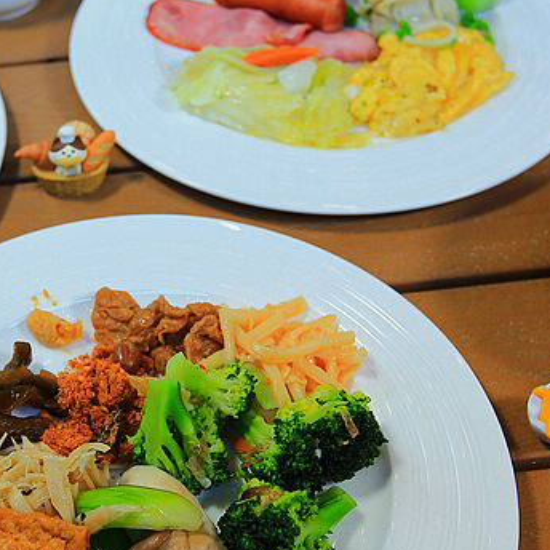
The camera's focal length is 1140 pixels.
Question: depth of the large white plate at x=338, y=173
(in meters) A rough figure will do. Return JSON.
Answer: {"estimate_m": 0.50}

Question: How long is the ham slice at x=247, y=29 at its longest point (meters)? A rough figure will do. Return JSON.
Answer: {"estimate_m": 0.12}

Question: Roughly how far is the ham slice at x=247, y=29 from the large white plate at x=338, y=173 in the actual scene (meters)? A rough figure will do. Return JSON.
Answer: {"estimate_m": 0.11}

